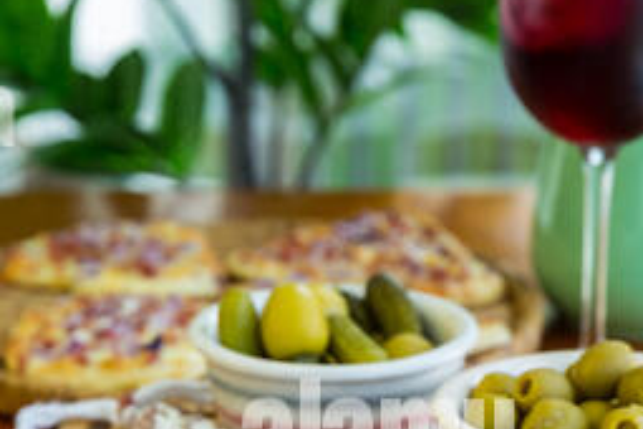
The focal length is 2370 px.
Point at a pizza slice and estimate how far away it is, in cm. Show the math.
Location: (374, 256)
Edge pixels: (235, 251), (503, 276)
Size in pixels = √((503 - 235)² + (276 - 251)²) = 269 px
Physical size ≈ 14.0 cm
Depth = focal length · physical size / size in pixels = 2370 · 14.0 / 269 = 123.3 cm
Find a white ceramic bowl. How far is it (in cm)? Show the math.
Location: (336, 384)
Edge pixels: (213, 392), (460, 369)
Size in pixels = √((460 - 213)² + (392 - 369)²) = 248 px
Physical size ≈ 10.1 cm
Depth = focal length · physical size / size in pixels = 2370 · 10.1 / 248 = 96.5 cm
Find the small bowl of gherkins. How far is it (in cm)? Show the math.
Location: (331, 364)
Edge pixels: (208, 364), (462, 364)
Size in pixels = 462 - 208 = 254 px
Physical size ≈ 10.4 cm
Depth = focal length · physical size / size in pixels = 2370 · 10.4 / 254 = 97.0 cm
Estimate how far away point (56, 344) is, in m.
1.11
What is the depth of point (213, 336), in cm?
98.5
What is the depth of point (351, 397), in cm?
95.6
